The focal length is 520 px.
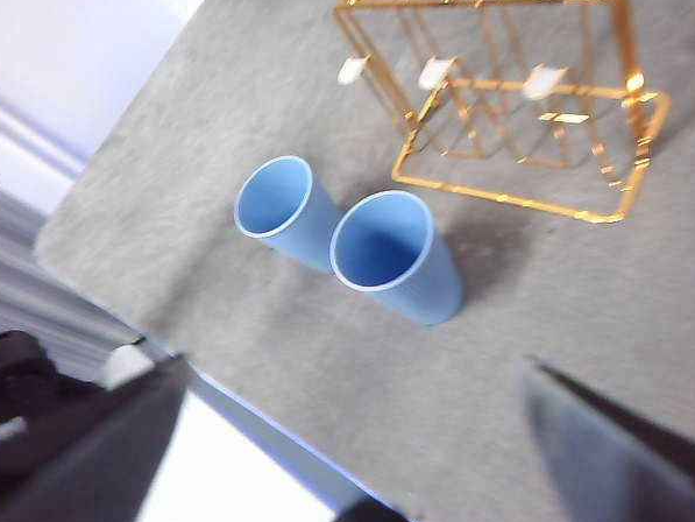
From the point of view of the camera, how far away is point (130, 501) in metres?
0.104

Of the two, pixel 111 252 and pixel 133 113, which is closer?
pixel 111 252

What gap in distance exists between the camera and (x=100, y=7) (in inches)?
50.64

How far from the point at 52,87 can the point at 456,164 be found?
47.04 inches

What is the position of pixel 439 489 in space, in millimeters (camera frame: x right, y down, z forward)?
(68, 169, 386)

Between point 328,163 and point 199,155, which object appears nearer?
point 328,163

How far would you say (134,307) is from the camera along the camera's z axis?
659mm

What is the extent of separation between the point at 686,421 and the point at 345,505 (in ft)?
0.834

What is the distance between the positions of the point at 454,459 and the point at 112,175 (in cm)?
68.6

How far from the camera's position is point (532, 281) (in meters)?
0.420

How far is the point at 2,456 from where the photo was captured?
8.0 centimetres

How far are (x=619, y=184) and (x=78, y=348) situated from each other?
1.665 m

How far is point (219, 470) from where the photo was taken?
493 mm

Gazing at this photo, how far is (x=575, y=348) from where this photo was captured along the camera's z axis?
0.382 m

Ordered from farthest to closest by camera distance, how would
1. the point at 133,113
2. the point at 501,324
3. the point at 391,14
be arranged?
the point at 133,113 → the point at 391,14 → the point at 501,324

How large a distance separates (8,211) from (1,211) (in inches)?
0.62

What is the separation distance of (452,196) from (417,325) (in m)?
0.131

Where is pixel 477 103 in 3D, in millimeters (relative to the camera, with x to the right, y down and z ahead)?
(132, -160, 529)

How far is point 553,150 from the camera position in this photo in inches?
18.20

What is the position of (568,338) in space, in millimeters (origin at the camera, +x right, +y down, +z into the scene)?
(165, 58, 387)

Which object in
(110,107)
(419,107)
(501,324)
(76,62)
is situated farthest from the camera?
(110,107)

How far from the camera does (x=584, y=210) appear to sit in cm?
42.4

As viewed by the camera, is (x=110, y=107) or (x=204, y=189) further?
(x=110, y=107)
